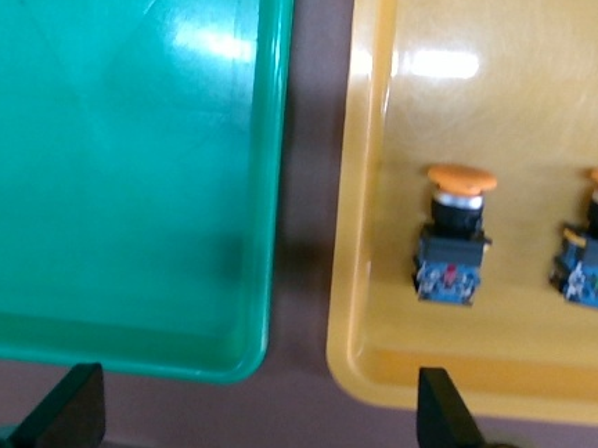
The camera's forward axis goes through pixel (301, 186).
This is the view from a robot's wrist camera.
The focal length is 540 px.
Question: Quick one: the orange button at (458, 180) relative to the gripper fingertips, in inches, axes x right, y forward, z up?
Answer: 3.9, 5.4, 2.5

